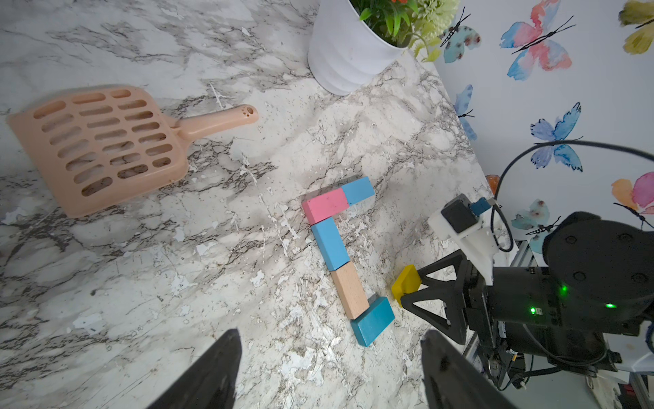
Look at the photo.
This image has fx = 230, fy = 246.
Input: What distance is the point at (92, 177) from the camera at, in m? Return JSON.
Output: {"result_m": 0.178}
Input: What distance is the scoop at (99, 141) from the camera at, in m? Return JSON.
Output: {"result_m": 0.185}
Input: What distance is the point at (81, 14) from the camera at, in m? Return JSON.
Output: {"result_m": 0.220}
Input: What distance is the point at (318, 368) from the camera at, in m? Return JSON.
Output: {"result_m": 0.254}
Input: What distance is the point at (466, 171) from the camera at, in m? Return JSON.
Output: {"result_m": 0.558}
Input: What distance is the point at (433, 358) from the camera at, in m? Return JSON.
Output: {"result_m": 0.082}
